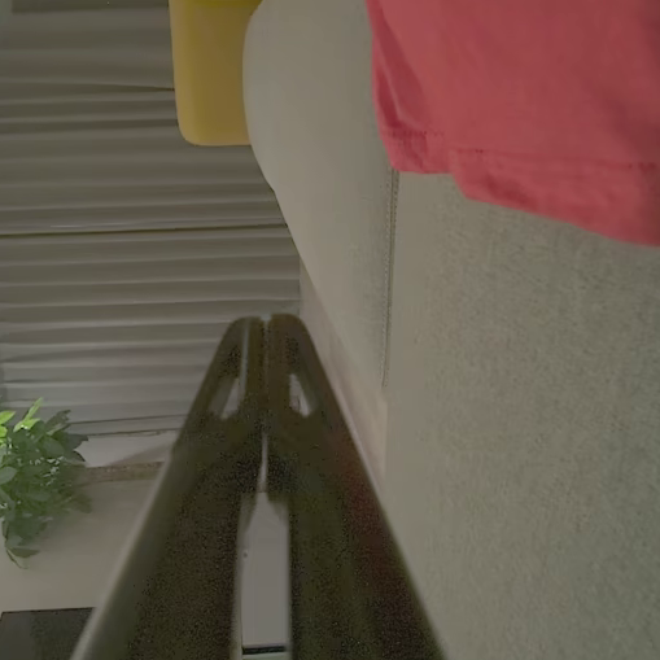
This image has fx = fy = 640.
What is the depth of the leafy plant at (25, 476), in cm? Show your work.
Physical size ≈ 74.7 cm
Endpoints: (22, 415), (31, 555)
Size in pixels = √((31 − 22)² + (555 − 415)²) = 140 px
Distance from the camera = focal length × physical size ÷ size in pixels = 640 × 74.7 ÷ 140 = 341.5 cm
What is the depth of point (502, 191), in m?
0.184
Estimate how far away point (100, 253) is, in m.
3.900
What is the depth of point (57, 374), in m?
4.188
